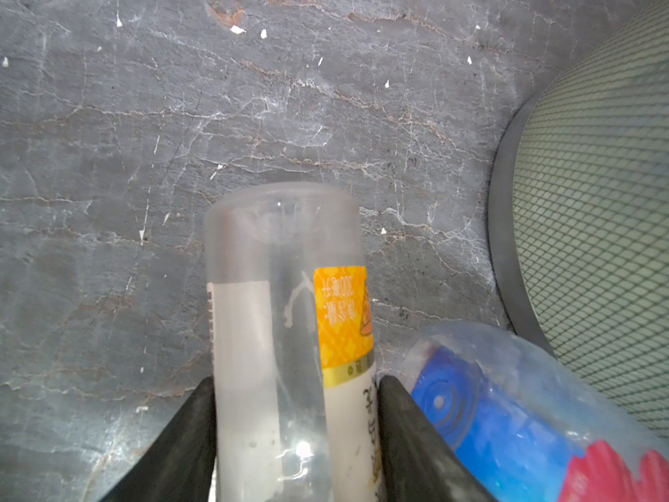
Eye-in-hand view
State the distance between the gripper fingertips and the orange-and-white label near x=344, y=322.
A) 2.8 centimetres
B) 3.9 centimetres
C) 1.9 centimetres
B) 3.9 centimetres
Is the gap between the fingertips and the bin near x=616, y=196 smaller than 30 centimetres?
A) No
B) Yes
B) Yes
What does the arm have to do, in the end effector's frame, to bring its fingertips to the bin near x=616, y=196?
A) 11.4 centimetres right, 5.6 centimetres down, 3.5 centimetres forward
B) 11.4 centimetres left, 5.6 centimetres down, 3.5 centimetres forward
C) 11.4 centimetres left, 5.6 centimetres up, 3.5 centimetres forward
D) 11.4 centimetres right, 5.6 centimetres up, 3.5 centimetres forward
D) 11.4 centimetres right, 5.6 centimetres up, 3.5 centimetres forward
